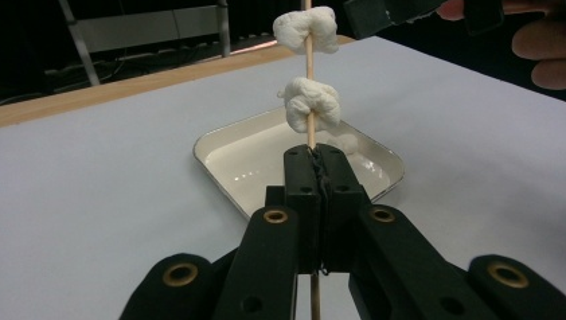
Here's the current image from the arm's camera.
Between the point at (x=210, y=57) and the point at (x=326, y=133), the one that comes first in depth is the point at (x=326, y=133).
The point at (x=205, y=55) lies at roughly 2086 mm from the camera.
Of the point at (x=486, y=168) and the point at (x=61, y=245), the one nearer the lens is the point at (x=61, y=245).
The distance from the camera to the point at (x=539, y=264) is 210 mm.
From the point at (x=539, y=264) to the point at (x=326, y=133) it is 205 mm.
